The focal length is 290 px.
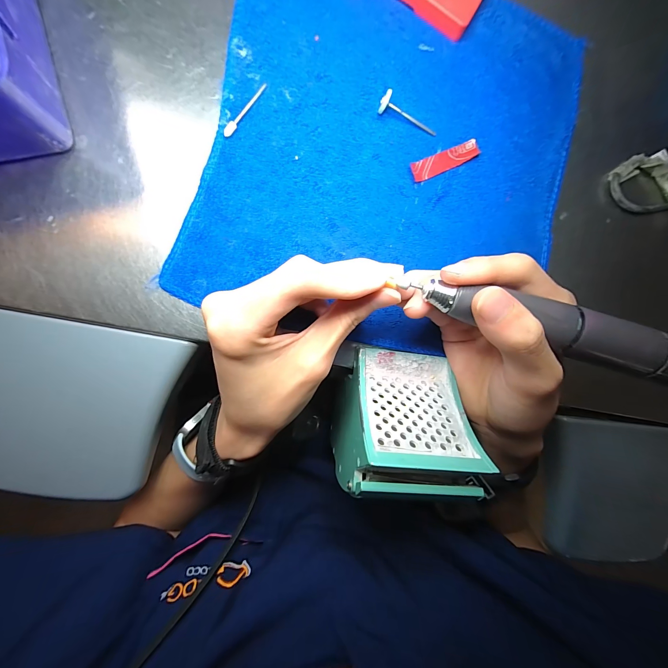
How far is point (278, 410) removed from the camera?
17.1 cm

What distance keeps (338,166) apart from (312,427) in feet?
0.688

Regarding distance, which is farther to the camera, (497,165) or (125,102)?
(497,165)

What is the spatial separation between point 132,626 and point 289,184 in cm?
31.8

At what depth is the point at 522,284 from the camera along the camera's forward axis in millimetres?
156

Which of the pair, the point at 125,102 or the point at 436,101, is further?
the point at 436,101

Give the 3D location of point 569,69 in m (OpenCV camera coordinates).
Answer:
(0.186, -0.209, 0.231)

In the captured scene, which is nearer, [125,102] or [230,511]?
[125,102]

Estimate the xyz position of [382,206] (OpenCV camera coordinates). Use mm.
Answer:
(36, -96, 220)

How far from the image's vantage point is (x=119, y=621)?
0.198m

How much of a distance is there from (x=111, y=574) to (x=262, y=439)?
0.179 m

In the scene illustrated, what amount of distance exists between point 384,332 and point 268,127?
0.170m

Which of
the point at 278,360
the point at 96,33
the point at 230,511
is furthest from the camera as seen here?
the point at 230,511

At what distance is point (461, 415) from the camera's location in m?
0.202

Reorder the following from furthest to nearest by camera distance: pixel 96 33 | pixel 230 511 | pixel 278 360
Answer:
pixel 230 511 > pixel 96 33 > pixel 278 360

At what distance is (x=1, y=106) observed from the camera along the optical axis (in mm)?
149

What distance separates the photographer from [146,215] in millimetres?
203

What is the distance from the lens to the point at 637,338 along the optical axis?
14.5 cm

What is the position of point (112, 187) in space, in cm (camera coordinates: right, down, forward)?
(-15.1, -10.0, 20.0)

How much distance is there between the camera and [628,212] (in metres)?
0.240

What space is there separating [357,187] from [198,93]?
126mm

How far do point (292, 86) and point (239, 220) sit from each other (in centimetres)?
10.3

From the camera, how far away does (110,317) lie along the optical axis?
0.679 ft
